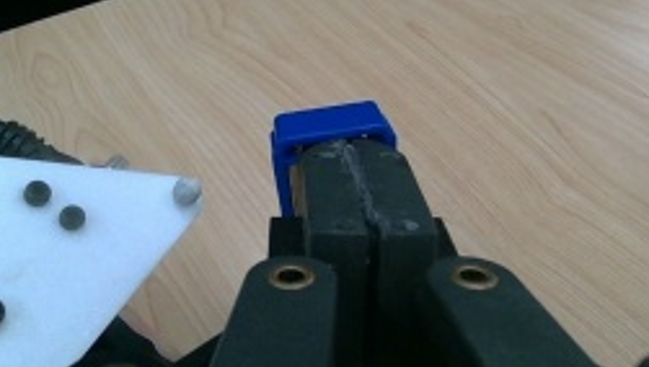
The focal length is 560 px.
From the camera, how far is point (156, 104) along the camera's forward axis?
32.9 cm

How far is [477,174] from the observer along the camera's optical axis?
28.4 centimetres

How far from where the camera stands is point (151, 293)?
241 mm

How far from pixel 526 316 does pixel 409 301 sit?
1.9 cm

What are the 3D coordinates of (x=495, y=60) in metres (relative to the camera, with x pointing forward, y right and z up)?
(0.350, 0.106, 0.076)

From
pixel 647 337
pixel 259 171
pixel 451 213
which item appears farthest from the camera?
pixel 259 171

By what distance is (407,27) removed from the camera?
0.379 meters

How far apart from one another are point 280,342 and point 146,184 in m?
0.061

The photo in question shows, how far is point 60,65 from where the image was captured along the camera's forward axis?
0.359 m

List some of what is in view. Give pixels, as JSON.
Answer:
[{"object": "raised blue cover", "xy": [334, 127]}]

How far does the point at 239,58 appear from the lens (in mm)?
359

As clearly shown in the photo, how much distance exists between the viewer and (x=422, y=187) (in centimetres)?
27.9

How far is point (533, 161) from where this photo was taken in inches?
11.41

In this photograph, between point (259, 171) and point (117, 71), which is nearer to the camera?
point (259, 171)

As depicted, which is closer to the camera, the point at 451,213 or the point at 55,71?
the point at 451,213

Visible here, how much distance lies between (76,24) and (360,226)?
38.2cm

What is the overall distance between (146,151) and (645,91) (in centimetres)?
28.3

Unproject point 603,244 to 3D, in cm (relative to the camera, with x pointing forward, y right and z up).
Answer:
(25.3, 12.3, -2.7)
